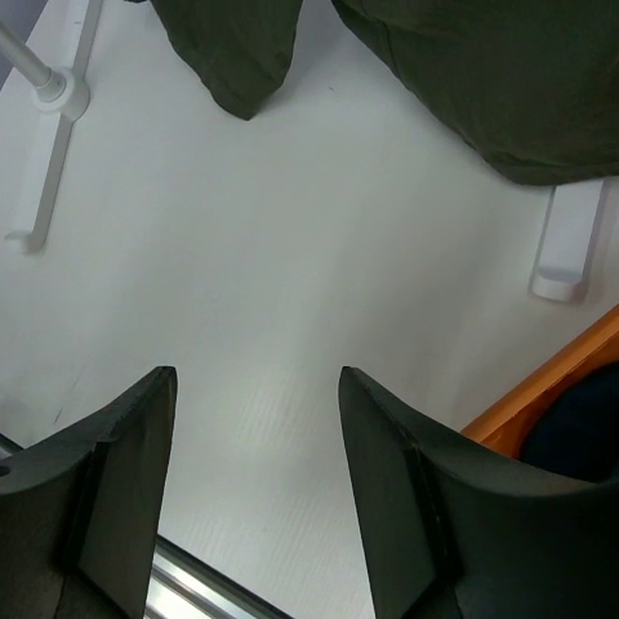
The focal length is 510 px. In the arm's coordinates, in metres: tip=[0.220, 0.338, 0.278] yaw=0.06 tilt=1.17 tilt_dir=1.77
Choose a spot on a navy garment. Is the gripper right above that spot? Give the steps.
Navy garment: pixel (605, 428)
Where the gripper would land: (369, 427)
Error right in the image ≈ 0.141 m
Error up in the image ≈ -0.009 m
Image right, in the arm's axes = (cos(yaw), sin(yaw)) = (cos(0.06), sin(0.06)) = (0.998, 0.060)
Image up, in the arm's axes = (-sin(yaw), cos(yaw)) = (-0.060, 0.998)
Move = error right × image right + error up × image up = 0.141 × (0.998, 0.060) + (-0.009) × (-0.060, 0.998) = (0.141, -0.001) m
Goal = tip + move = (0.220, 0.338) + (0.141, -0.001) = (0.361, 0.337) m
Length of the move = √(0.141² + (-0.001)²) = 0.141 m
Lined up (within 0.02 m)? 0.141 ≥ 0.02, so no
